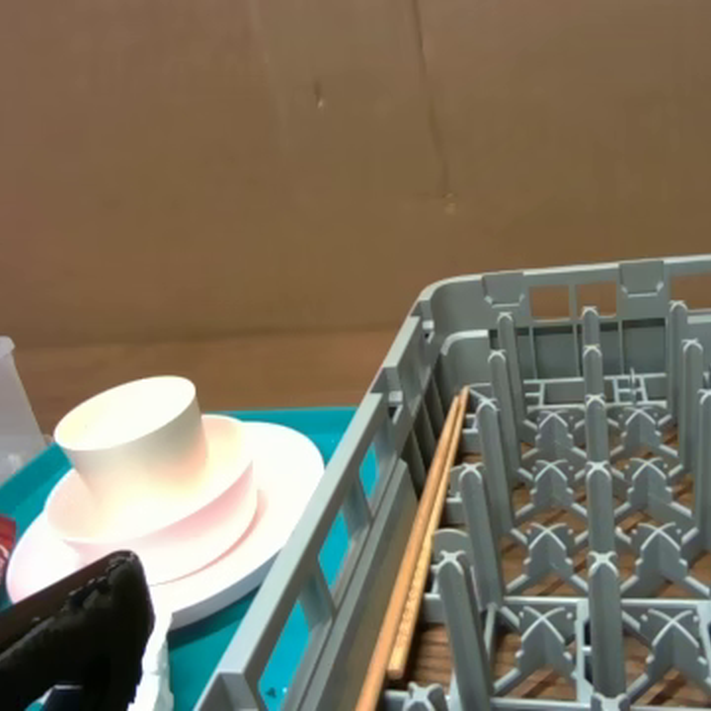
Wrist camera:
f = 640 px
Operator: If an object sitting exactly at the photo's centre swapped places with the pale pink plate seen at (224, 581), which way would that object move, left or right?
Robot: left
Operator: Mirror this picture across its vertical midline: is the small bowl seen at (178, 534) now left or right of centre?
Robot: right
